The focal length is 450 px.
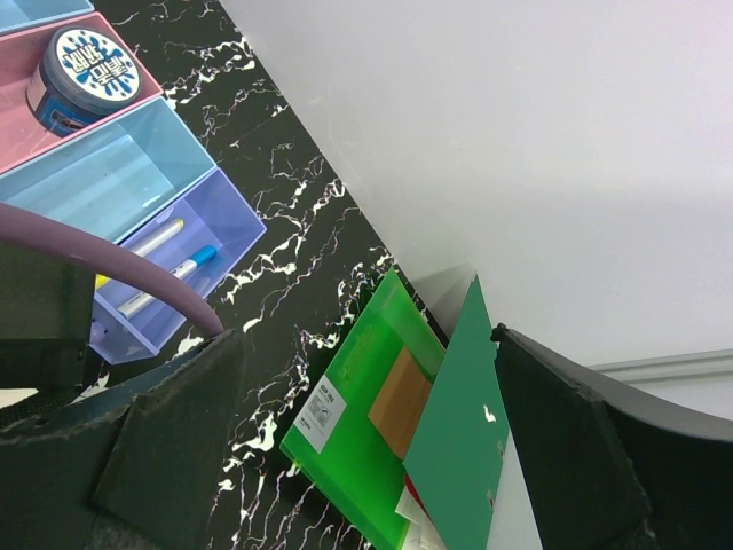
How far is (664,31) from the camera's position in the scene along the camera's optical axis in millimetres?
412

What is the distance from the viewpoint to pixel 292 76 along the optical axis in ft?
1.95

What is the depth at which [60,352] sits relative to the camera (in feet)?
0.48

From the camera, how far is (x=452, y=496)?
51.2 cm

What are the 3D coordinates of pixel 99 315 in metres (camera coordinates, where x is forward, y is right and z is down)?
(0.319, -0.195, 0.026)

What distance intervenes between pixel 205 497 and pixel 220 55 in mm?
560

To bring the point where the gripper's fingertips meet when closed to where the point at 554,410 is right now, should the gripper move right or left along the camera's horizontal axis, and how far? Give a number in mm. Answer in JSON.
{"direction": "right", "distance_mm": 43}

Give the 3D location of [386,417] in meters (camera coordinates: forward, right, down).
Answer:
(0.598, 0.021, 0.184)

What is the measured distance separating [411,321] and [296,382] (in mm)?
242

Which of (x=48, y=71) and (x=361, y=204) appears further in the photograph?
(x=361, y=204)

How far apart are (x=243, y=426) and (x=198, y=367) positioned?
0.37m

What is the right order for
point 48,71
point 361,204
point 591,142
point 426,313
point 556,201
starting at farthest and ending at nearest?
1. point 426,313
2. point 361,204
3. point 556,201
4. point 591,142
5. point 48,71

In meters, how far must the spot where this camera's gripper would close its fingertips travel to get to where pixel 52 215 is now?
0.34

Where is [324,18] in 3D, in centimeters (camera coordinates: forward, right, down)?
(52.9, -5.5, -31.0)

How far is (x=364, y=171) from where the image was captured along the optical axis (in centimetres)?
64.3

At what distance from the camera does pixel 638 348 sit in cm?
64.8

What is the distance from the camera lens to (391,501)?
568 mm

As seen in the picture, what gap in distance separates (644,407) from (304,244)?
1.706 feet

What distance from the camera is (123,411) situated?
81 millimetres

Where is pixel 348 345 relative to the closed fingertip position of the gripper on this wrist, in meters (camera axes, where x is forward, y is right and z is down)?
(0.424, -0.027, 0.064)

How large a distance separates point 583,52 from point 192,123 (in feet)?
1.37

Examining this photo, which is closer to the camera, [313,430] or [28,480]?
[28,480]

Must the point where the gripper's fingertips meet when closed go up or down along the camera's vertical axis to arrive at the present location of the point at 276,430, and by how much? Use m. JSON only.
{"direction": "down", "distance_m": 0.141}

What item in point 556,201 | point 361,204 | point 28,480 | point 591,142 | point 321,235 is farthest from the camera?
point 361,204

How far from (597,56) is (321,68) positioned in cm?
32.0

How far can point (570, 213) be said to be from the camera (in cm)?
56.0
